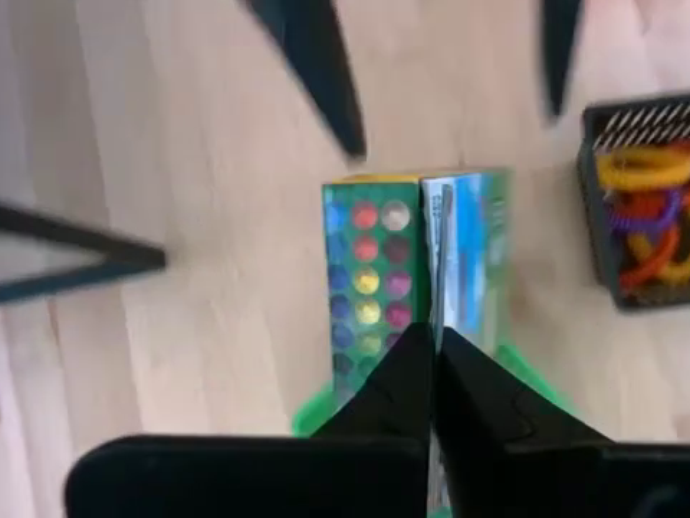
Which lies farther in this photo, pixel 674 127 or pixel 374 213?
pixel 674 127

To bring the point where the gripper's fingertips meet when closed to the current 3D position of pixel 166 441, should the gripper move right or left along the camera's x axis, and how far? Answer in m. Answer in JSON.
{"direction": "left", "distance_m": 0.033}

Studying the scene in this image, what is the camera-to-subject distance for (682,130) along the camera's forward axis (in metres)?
0.261

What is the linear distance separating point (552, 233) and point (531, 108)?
0.086 m

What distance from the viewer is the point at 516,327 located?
292 millimetres

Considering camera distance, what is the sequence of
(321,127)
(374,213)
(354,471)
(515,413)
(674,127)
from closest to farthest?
(354,471), (515,413), (374,213), (674,127), (321,127)

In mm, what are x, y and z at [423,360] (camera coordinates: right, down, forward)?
(14, 18, 83)

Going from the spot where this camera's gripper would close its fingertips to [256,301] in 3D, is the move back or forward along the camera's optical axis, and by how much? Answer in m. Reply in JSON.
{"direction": "forward", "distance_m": 0.210}

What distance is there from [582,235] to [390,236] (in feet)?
0.780

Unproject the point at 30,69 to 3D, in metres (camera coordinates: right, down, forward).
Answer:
(-0.231, -0.139, 0.362)

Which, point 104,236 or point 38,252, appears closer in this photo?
point 104,236

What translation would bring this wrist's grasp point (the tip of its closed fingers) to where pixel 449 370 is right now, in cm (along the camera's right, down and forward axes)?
(0.0, -0.1, -2.7)

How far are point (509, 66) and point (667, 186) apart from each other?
0.421 feet

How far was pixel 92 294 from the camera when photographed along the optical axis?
13.19 inches

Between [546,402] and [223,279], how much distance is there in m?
0.280

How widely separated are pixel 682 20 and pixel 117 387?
458 millimetres

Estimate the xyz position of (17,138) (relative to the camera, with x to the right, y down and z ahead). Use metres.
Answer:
(-0.237, -0.087, 0.357)

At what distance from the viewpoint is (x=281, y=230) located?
1.053 ft

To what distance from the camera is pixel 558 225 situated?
29.5 centimetres

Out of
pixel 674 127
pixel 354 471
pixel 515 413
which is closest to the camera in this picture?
pixel 354 471

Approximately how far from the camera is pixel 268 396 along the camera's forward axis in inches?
12.20

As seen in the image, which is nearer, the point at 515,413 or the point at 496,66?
the point at 515,413

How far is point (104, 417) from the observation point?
324 mm

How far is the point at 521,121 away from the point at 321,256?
0.162m

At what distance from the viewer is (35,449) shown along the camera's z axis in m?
0.328

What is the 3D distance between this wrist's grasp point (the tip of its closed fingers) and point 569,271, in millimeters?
223

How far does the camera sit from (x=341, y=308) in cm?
11.2
